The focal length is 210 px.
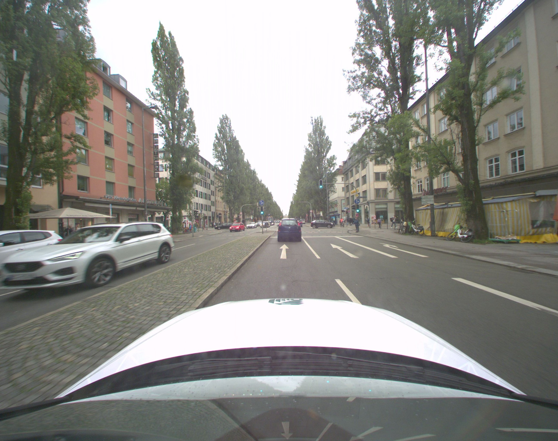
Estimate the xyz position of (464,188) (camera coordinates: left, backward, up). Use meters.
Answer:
(-10.36, -11.94, 1.71)

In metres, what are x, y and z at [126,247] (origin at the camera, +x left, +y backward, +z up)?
(4.65, -6.21, -0.83)

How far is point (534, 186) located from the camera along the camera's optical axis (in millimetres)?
14601

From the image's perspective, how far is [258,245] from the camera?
1139cm

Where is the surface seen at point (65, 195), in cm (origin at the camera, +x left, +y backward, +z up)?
(2055, -1970, 223)

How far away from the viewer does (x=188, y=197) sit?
31520 mm

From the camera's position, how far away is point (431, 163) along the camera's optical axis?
1222 centimetres

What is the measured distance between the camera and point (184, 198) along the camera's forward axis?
28701 millimetres

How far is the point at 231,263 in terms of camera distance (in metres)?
6.85

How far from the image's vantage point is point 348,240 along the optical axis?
14.4 meters

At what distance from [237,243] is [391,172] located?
574 inches

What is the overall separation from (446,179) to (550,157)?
9.29 metres

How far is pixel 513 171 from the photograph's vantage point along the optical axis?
53.6 feet

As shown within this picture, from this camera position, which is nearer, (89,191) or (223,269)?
(223,269)

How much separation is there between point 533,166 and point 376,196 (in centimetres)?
2898

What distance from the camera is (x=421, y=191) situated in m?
27.1

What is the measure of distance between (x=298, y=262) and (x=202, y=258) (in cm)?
369

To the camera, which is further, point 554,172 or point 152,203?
point 152,203

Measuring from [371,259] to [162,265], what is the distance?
25.2ft

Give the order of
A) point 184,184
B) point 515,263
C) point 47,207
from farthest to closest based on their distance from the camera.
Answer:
point 184,184, point 47,207, point 515,263

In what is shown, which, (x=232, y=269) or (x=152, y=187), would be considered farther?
(x=152, y=187)

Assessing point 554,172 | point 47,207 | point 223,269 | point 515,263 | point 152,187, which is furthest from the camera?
point 152,187

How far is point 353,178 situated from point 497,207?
144 ft
